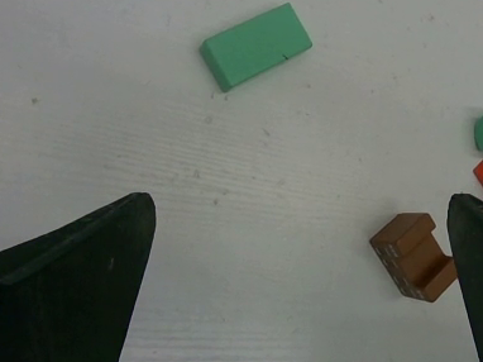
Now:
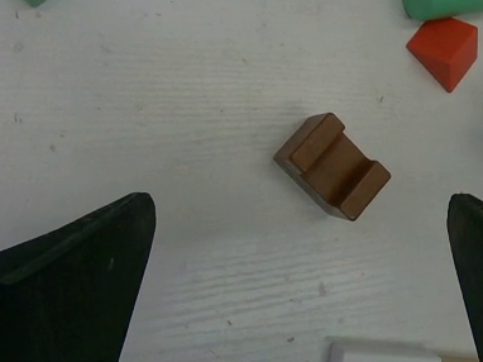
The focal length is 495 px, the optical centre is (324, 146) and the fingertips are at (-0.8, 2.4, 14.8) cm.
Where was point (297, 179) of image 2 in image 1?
[389, 261]
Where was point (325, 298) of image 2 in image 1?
out of view
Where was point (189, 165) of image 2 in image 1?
[308, 235]
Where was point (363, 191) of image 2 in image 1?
[441, 280]
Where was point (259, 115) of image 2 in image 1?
[364, 205]
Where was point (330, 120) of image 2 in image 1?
[425, 219]
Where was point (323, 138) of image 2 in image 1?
[418, 232]
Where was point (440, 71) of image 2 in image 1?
out of view
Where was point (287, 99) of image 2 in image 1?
[385, 196]
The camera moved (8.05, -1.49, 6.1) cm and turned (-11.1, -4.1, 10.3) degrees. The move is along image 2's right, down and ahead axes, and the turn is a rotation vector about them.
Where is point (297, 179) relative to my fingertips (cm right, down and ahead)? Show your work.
In image 1: (389, 261)
Lens distortion: small
Corrected for the turn = (389, 261) rotated by (11.1, 4.1, -10.3) degrees = (434, 148)
Disparity in x = 434 - 297 = 137 px
Pixels from centre = 434 - 324 = 110 px
Depth = (focal length * move right - pixels from centre * move ahead) / disparity = (495 * 8.05 - 110 * 6.1) / 137 = (3984.75 - 671) / 137 = 3313.75 / 137 = 24.2 cm
Right of the camera = (x - centre x) * depth / focal length = (297 - 324) * 24.2 / 495 = -1.3 cm
Down from the camera = (y - centre y) * depth / focal length = (179 - 146) * 24.2 / 495 = 1.6 cm
From the fingertips = (right, down, depth) - fingertips = (-1.3, 1.6, 24.2) - (-0.8, 2.4, 14.8) = (-0.5, -0.8, 9.4) cm
Would closing now pinch that exact spot? no
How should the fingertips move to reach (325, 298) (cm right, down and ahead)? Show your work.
In image 1: out of view, so can't triangulate
Depth by eye ~ 26.1 cm
Right of the camera = (x - centre x) * depth / focal length = (325 - 324) * 26.1 / 495 = 0.1 cm
Down from the camera = (y - centre y) * depth / focal length = (298 - 146) * 26.1 / 495 = 8.0 cm
From the fingertips = (right, down, depth) - fingertips = (0.1, 8.0, 26.1) - (-0.8, 2.4, 14.8) = (0.9, 5.6, 11.3) cm
Would closing now pinch that exact spot? no
